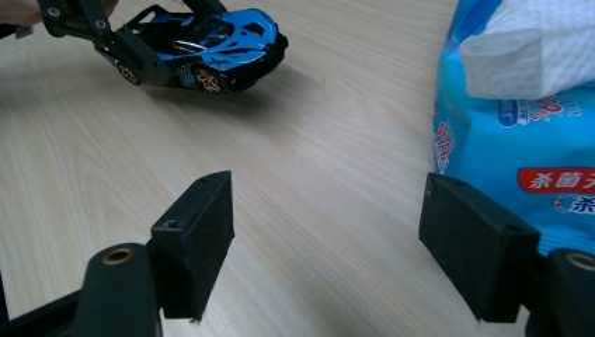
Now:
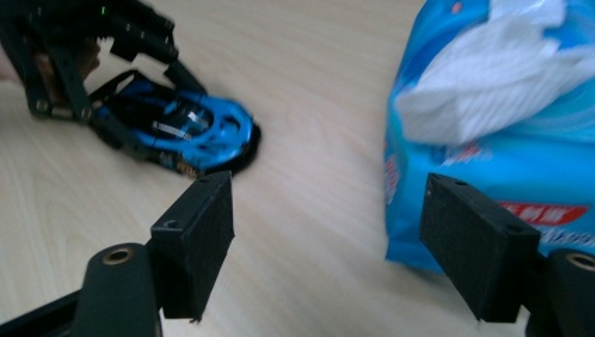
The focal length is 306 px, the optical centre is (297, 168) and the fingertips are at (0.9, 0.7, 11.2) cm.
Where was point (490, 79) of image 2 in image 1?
[583, 17]
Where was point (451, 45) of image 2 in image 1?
out of view
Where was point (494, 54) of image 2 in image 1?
out of view
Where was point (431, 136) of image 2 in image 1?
[503, 90]
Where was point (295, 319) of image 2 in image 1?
[337, 299]
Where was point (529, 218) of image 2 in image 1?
out of view
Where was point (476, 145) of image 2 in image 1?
[556, 102]
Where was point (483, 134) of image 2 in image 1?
[570, 85]
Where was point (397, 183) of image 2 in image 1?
[452, 151]
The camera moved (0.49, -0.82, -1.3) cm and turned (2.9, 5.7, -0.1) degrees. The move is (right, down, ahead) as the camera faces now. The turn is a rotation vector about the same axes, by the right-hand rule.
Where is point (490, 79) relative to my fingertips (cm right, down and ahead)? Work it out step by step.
Match in image 1: (583, 17)
Lens distortion: small
Without the rotation = (583, 17) rotated by (-2.9, -5.7, 0.1) degrees = (526, 47)
Disparity in x = 526 - 490 = 36 px
Pixels from centre = 526 - 297 = 229 px
Depth = (focal length * move right - pixels from centre * move ahead) / disparity = (306 * 0.49 - 229 * (-1.3)) / 36 = (149.94 - (-297.7)) / 36 = 447.64 / 36 = 12.4 cm
Right of the camera = (x - centre x) * depth / focal length = (490 - 297) * 12.4 / 306 = 7.8 cm
Down from the camera = (y - centre y) * depth / focal length = (79 - 168) * 12.4 / 306 = -3.6 cm
Offset = (right, down, depth) - fingertips = (7.8, -3.6, 12.4) - (0.9, 0.7, 11.2) = (6.9, -4.3, 1.2) cm
Between the fingers? no
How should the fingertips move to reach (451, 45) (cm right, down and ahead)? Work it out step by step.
Match in image 1: out of view, so can't triangulate
Estimated depth: about 14.4 cm
Right of the camera = (x - centre x) * depth / focal length = (451 - 297) * 14.4 / 306 = 7.2 cm
Down from the camera = (y - centre y) * depth / focal length = (45 - 168) * 14.4 / 306 = -5.8 cm
Offset = (right, down, depth) - fingertips = (7.2, -5.8, 14.4) - (0.9, 0.7, 11.2) = (6.3, -6.5, 3.2) cm
Between the fingers? no
